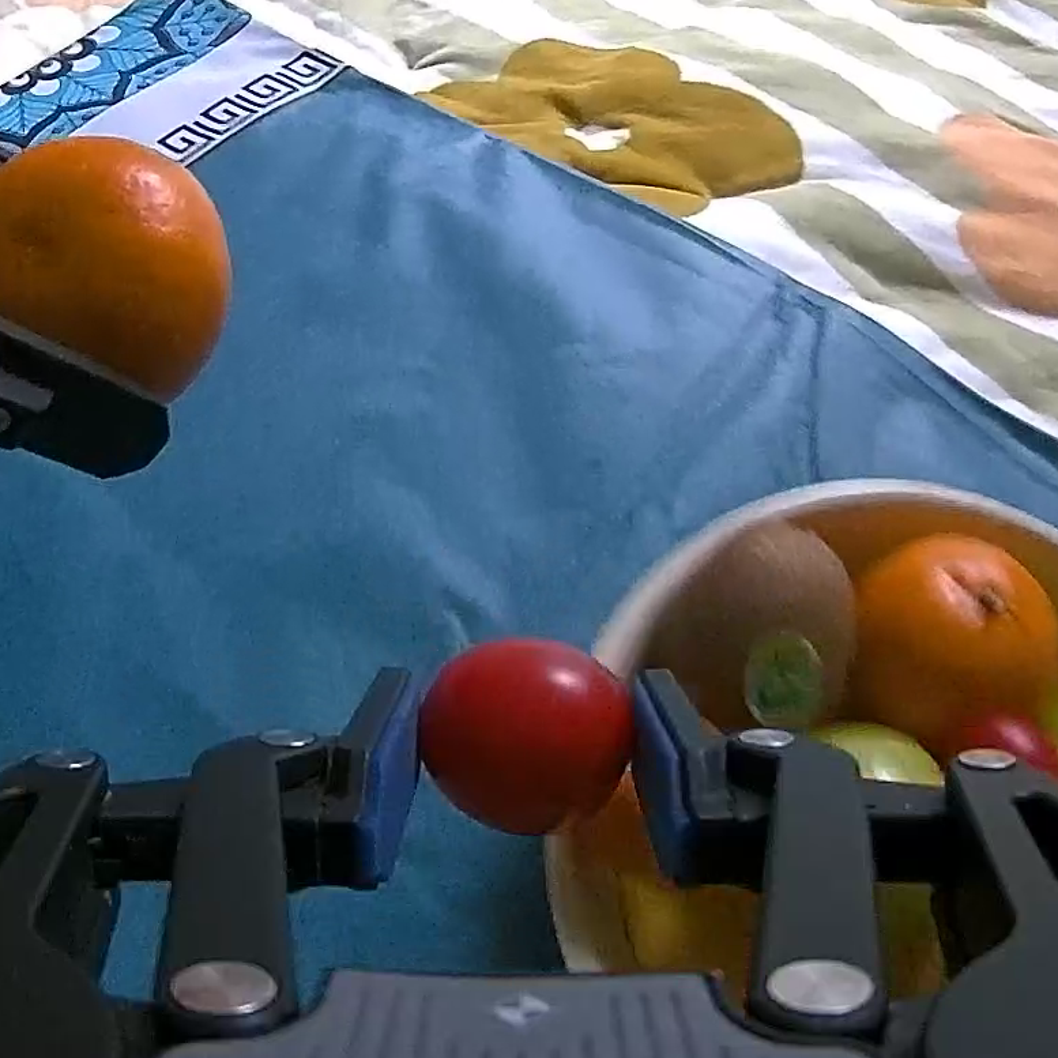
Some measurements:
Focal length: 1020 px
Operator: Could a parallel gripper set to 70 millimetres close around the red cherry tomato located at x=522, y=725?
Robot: yes
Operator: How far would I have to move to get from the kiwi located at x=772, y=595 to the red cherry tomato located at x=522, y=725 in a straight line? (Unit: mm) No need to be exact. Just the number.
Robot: 119
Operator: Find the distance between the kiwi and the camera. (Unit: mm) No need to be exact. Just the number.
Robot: 234
